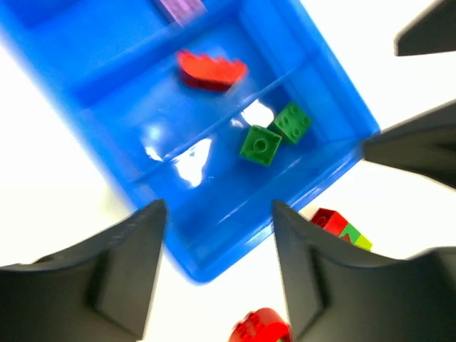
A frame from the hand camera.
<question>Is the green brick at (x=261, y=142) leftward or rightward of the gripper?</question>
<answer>Right</answer>
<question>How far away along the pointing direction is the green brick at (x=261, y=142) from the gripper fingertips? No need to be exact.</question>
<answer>115 mm</answer>
